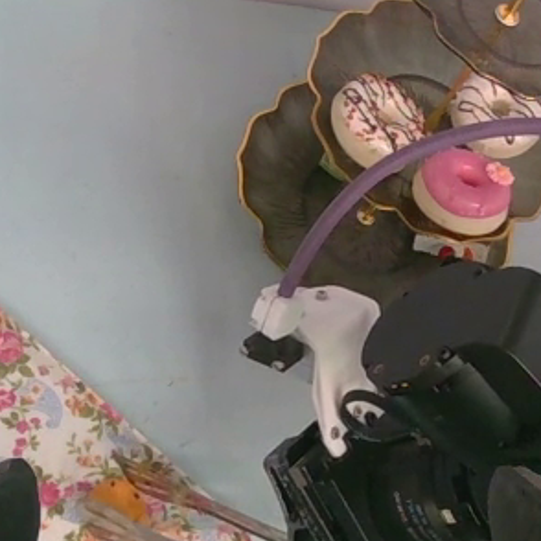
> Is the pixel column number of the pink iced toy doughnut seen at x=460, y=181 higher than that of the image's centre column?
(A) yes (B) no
A
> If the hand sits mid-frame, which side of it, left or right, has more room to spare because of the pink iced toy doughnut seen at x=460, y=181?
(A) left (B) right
A
